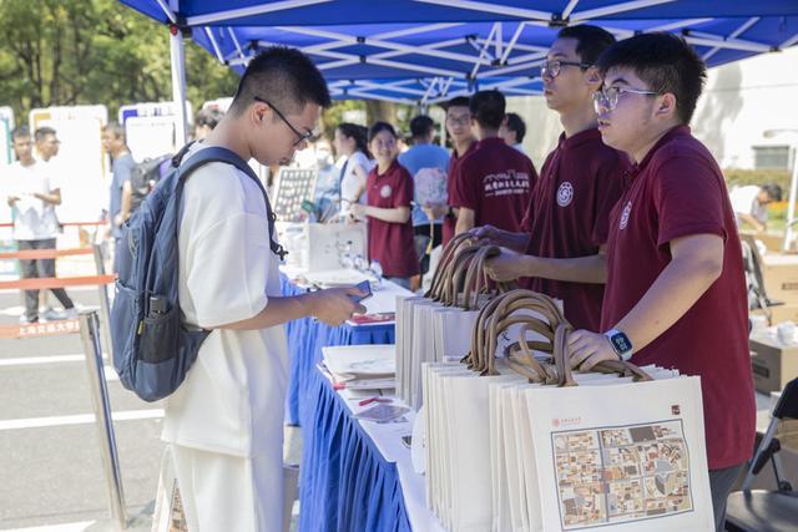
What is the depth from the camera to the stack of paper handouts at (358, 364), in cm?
273.8
